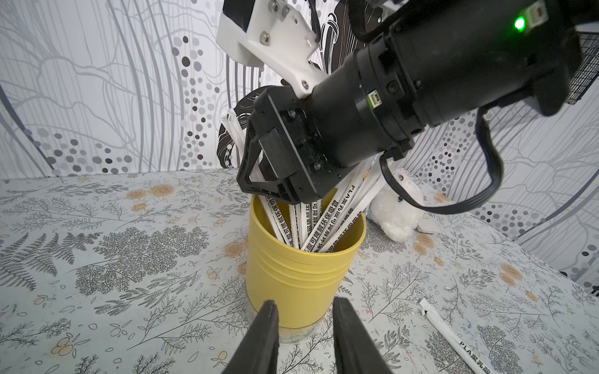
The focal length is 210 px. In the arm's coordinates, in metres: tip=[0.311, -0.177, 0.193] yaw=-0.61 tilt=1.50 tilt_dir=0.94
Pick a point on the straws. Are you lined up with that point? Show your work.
Straws: pixel (320, 220)
Spot straight below the gripper: below the picture
Gap right in the picture ≈ 0.032 m
Gap up in the picture ≈ 0.126 m
Picture right, in the arm's axes = (cos(yaw), sin(yaw)) = (cos(-0.61), sin(-0.61)) = (0.820, -0.573)
Picture up, in the arm's axes = (-sin(yaw), cos(yaw)) = (0.573, 0.820)
Move = gap right × picture right + gap up × picture up = 0.032 × (0.820, -0.573) + 0.126 × (0.573, 0.820) = (0.098, 0.085) m
Target = tip + move = (0.311, -0.177) + (0.098, 0.085) = (0.409, -0.092) m
Length of the move = √(0.098² + 0.085²) = 0.130 m
Lined up (within 0.02 m)? 0.130 ≥ 0.02, so no
